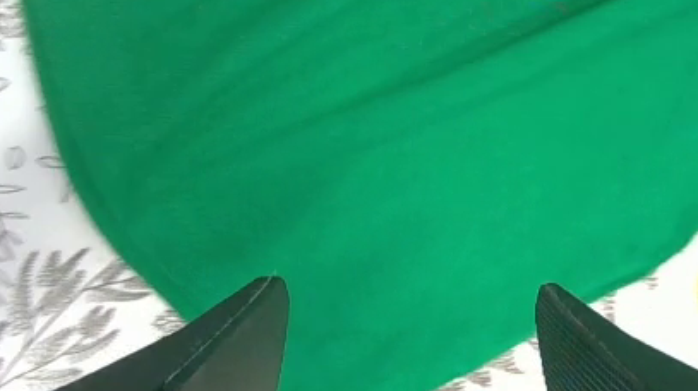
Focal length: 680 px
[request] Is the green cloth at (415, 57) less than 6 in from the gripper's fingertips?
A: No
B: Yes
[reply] B
